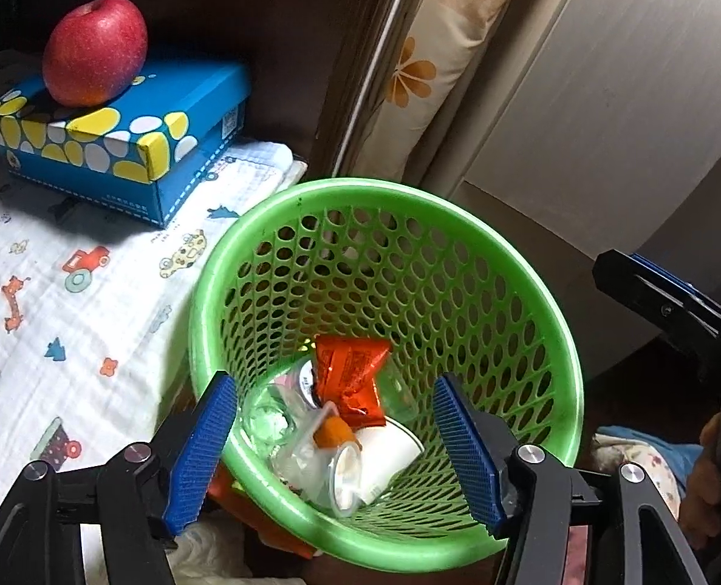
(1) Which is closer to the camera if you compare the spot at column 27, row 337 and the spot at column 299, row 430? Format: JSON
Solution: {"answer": "spot at column 27, row 337"}
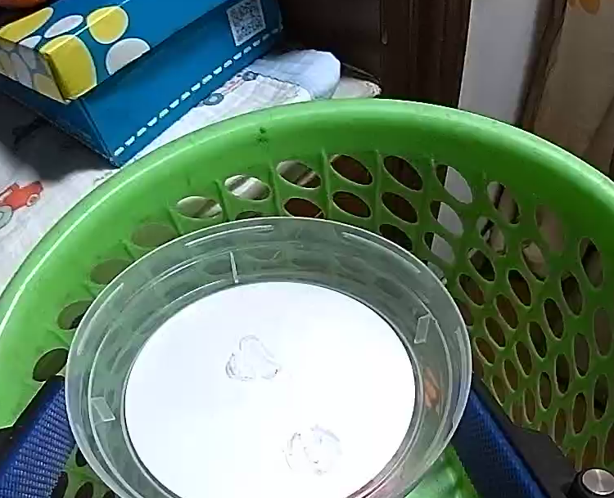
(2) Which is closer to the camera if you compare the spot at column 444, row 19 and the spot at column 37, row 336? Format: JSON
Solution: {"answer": "spot at column 37, row 336"}
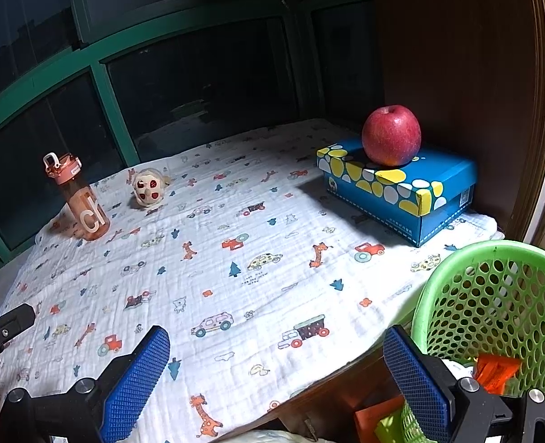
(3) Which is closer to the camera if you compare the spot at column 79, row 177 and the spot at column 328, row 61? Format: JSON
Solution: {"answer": "spot at column 79, row 177"}
